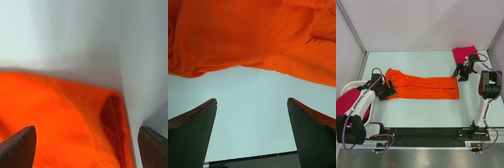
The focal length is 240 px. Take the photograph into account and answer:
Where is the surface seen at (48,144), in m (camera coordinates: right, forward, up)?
(-0.029, 0.194, -0.049)

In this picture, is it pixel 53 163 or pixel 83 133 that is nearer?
pixel 83 133

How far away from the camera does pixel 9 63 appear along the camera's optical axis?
0.682ft

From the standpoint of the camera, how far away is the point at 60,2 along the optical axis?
5.91 inches

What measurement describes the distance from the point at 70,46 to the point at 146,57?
5.3 cm

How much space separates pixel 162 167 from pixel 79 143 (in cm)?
8.2

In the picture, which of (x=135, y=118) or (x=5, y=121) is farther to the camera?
(x=5, y=121)

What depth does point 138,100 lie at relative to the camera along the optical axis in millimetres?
152

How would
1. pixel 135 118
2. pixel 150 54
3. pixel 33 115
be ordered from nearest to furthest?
pixel 150 54 → pixel 135 118 → pixel 33 115

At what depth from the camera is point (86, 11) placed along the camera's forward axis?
0.468 ft

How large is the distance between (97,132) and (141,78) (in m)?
0.046

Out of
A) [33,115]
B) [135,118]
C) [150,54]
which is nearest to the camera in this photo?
[150,54]

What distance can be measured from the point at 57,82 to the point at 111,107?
4.4cm

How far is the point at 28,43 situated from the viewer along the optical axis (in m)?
0.183

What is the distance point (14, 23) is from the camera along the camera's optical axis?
0.595 feet

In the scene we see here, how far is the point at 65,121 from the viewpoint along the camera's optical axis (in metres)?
0.173

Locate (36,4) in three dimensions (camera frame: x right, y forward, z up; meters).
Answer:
(-0.031, 0.161, 0.052)

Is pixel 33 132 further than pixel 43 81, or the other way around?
pixel 43 81

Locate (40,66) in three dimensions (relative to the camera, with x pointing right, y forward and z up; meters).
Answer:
(-0.034, 0.187, 0.014)

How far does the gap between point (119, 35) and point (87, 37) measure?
0.073 feet

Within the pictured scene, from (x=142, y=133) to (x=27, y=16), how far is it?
0.361 feet

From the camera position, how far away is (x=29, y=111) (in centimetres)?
19.4

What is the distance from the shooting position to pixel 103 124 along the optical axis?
159mm
